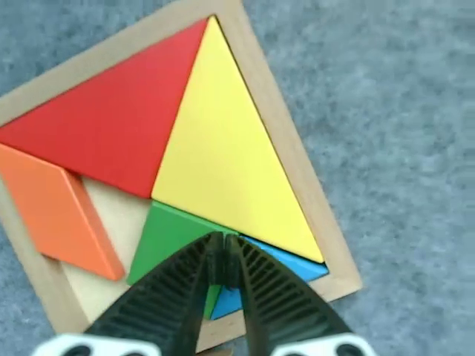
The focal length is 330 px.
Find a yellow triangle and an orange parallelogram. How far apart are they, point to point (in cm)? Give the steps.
Yellow triangle: pixel (226, 164), depth: about 12.2 cm
Orange parallelogram: pixel (60, 215), depth: about 13.1 cm
Gap in the image plane: about 6.8 cm
Depth gap = 13.1 - 12.2 = 0.9 cm
Total distance = sqrt(gap in the image plane^2 + depth gap^2) = sqrt(6.8^2 + 0.9^2) = 6.9 cm
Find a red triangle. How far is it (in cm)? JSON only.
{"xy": [112, 122], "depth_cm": 12.5}
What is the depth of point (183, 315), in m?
0.084
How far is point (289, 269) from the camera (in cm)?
10.2
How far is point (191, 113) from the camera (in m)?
0.121
